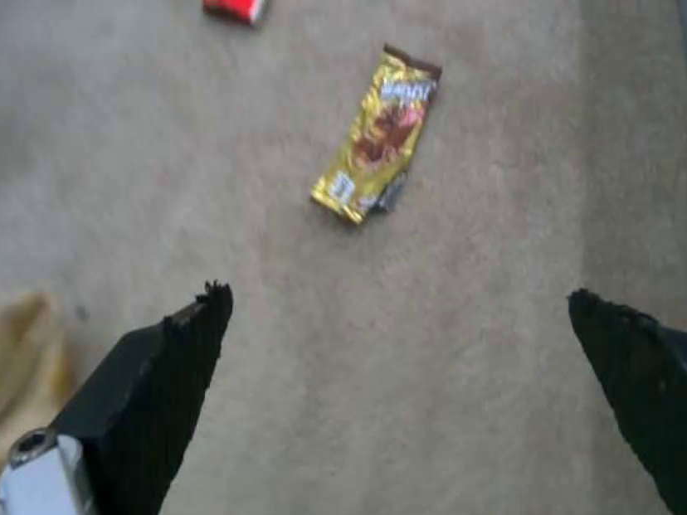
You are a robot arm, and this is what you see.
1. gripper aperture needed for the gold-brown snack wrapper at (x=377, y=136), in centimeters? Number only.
7.3
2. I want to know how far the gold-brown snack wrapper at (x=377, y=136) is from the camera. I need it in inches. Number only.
17.5
